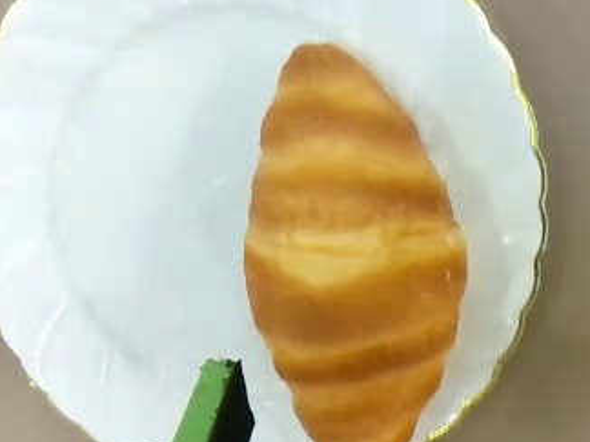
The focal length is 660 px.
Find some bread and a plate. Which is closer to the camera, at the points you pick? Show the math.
Bread: pixel (357, 264), depth ≈ 18.4 cm
Plate: pixel (122, 97), depth ≈ 22.6 cm
Depths: 18.4 < 22.6
Closer to the camera: bread
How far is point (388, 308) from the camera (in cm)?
18.5
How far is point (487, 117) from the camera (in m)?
0.210
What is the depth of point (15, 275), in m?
0.232
